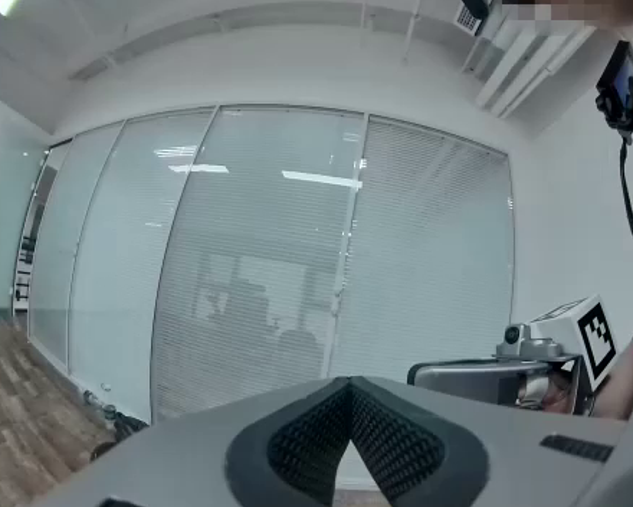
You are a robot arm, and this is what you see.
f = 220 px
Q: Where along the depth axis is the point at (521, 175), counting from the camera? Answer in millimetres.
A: about 1196 millimetres
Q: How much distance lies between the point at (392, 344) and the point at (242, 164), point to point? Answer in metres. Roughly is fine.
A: about 1.44 metres
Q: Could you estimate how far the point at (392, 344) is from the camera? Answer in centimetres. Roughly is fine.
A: about 108 centimetres
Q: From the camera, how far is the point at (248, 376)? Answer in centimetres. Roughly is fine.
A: about 112 centimetres
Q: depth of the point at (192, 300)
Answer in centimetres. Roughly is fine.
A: about 123 centimetres
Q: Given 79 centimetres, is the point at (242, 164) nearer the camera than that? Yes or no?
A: no
